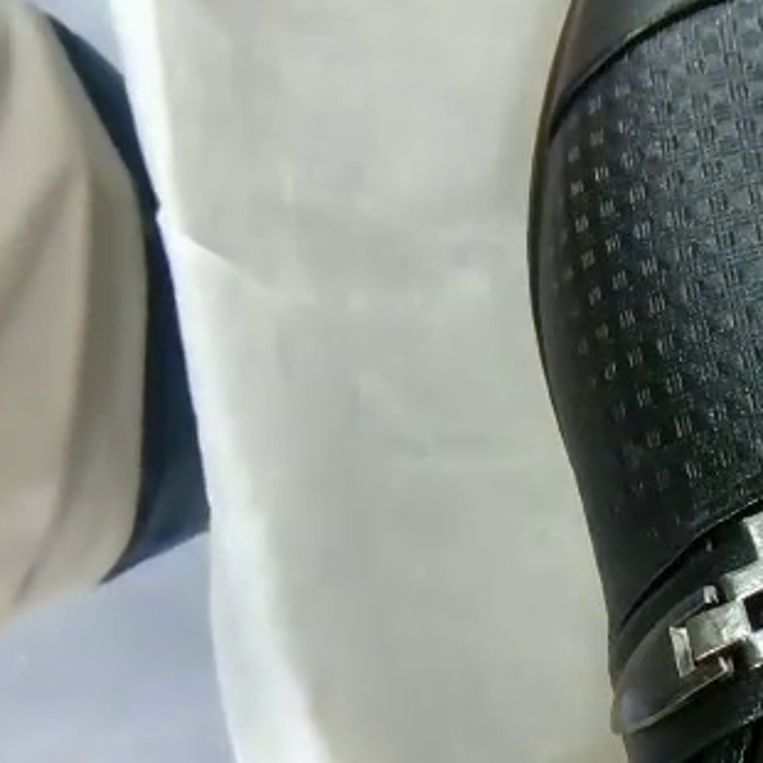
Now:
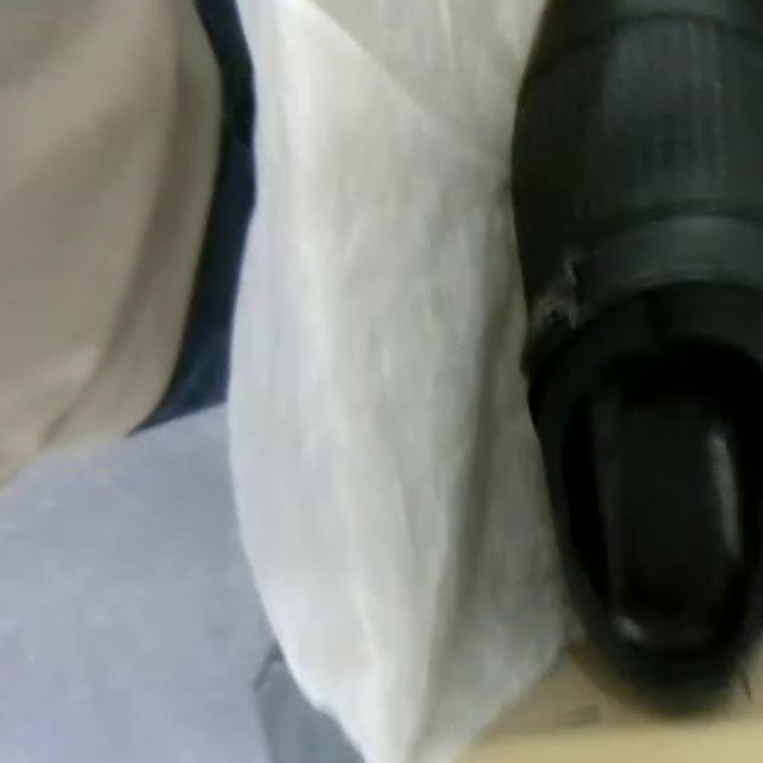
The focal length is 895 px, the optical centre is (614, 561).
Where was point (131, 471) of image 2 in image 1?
[107, 617]
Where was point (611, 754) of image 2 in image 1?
out of view
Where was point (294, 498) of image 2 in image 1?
[260, 756]
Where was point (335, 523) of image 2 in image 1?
out of view
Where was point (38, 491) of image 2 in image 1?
[16, 643]
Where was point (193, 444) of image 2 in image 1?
[166, 585]
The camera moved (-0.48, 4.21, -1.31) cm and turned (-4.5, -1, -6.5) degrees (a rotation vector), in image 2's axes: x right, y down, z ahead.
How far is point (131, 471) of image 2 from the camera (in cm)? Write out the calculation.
In image 1: (107, 617)
Lens distortion: too large to triangulate
Depth ≈ 125.4 cm
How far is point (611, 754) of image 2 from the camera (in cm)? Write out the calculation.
In image 1: out of view, so can't triangulate
Depth ≈ 25.6 cm
